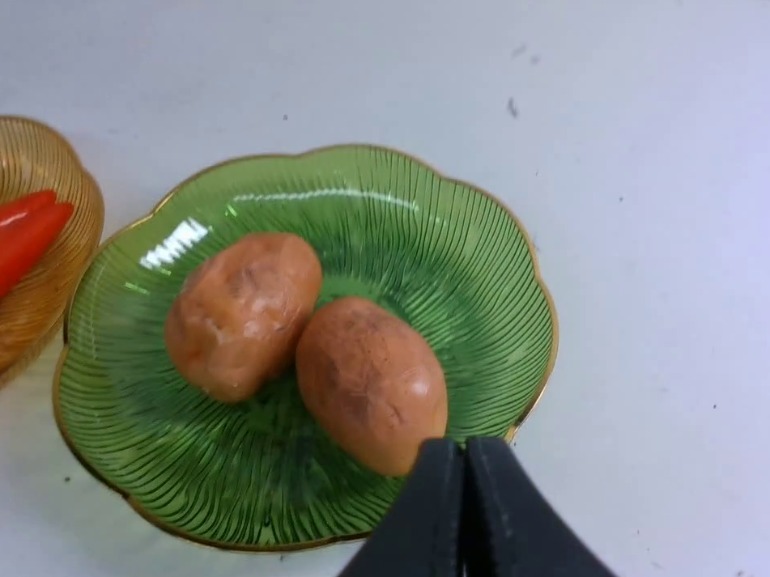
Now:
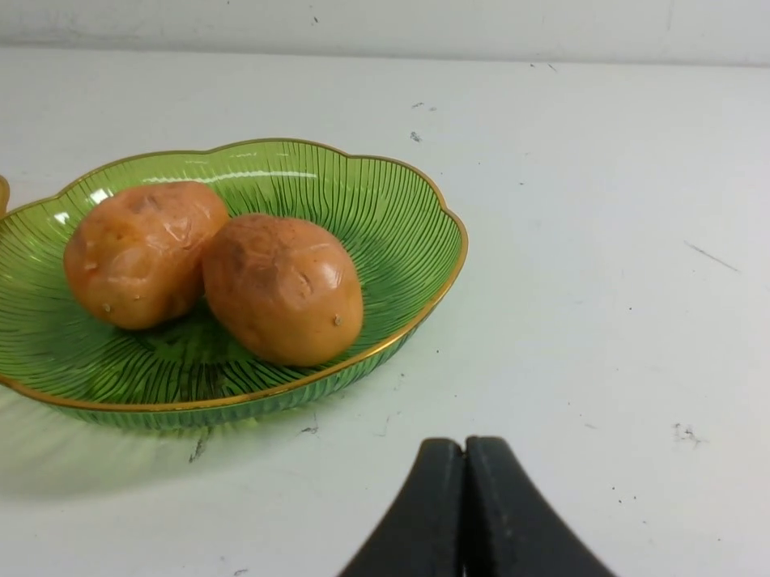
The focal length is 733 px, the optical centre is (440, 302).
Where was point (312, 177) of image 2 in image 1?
[404, 204]
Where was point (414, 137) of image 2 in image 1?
[511, 108]
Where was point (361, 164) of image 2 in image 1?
[454, 191]
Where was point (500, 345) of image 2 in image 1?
[579, 439]
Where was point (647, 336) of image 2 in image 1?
[728, 444]
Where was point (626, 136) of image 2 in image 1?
[748, 130]
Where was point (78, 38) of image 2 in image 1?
out of view
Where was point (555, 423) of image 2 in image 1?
[623, 552]
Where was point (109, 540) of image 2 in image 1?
out of view
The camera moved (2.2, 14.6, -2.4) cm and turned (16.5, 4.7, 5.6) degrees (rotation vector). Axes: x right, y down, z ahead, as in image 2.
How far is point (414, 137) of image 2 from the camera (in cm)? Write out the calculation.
In image 1: (511, 108)
Lens distortion: small
With the camera's turn undone = (511, 108) rotated by (-16.5, -4.7, -5.6) degrees = (441, 321)
Parallax in y = 321 - 137 = 184 px
Pixels from centre = 321 - 302 = 19 px
Depth = (focal length · move down - pixels from centre · move ahead) / parallax = (733 · 14.6 - 19 · (-2.4)) / 184 = (10701.8 - (-45.6)) / 184 = 10747.4 / 184 = 58.4 cm
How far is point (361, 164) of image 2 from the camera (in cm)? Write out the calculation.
In image 1: (454, 191)
Lens distortion: small
With the camera's turn undone = (454, 191) rotated by (-16.5, -4.7, -5.6) degrees = (393, 405)
Parallax in y = 405 - 164 = 241 px
Pixels from centre = 405 - 302 = 103 px
Depth = (focal length · move down - pixels from centre · move ahead) / parallax = (733 · 14.6 - 103 · (-2.4)) / 241 = (10701.8 - (-247.2)) / 241 = 10949 / 241 = 45.4 cm
